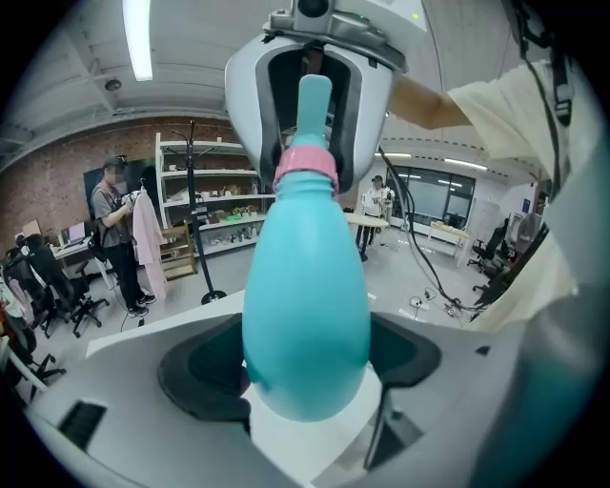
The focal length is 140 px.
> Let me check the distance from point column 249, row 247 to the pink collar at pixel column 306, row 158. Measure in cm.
Around 296.8 cm, point to point.
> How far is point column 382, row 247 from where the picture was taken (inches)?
It's roughly 125.7 in from the lens.
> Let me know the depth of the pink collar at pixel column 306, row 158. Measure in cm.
5.6 cm from the camera.
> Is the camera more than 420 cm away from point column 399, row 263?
no
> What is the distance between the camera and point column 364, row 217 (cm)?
It's roughly 246.5 cm from the lens.
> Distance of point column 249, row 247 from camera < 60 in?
no
